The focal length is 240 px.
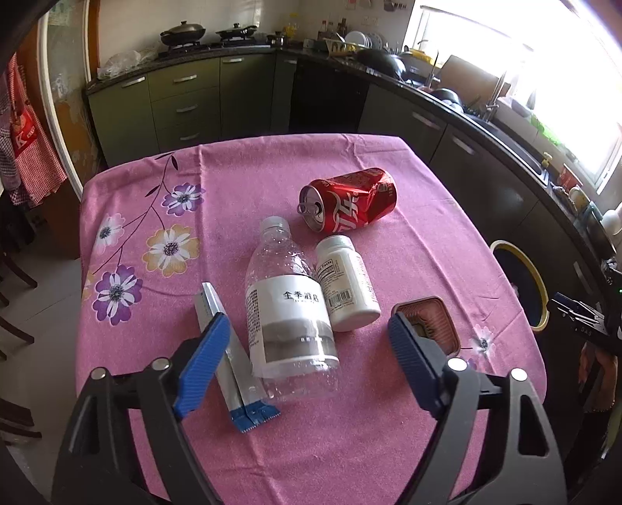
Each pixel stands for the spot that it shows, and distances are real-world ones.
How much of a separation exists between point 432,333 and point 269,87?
173.8 centimetres

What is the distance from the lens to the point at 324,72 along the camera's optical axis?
96.1 centimetres

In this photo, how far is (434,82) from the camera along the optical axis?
2.894 feet

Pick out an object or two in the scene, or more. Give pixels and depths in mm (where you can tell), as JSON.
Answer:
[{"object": "pink tablecloth", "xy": [349, 427], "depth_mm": 159}, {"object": "table", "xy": [311, 447], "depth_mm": 145}, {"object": "clear plastic water bottle", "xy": [290, 315]}]

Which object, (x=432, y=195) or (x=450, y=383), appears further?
(x=432, y=195)

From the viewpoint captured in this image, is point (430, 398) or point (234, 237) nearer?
point (430, 398)

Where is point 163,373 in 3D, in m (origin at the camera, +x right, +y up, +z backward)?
(-0.050, -0.041, -0.063)

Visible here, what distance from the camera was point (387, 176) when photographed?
0.264 metres

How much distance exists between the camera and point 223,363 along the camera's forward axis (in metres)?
0.161

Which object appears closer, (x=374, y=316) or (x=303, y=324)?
(x=303, y=324)

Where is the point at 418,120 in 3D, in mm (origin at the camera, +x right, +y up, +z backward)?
(402, 491, -710)

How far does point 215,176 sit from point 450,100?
3.285 feet

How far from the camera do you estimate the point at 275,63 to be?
121.9cm

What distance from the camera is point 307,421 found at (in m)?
0.159

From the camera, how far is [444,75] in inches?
33.43

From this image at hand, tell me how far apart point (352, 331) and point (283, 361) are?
9.4cm

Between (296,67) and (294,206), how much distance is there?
4.305 ft

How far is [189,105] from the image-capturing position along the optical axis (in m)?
1.149
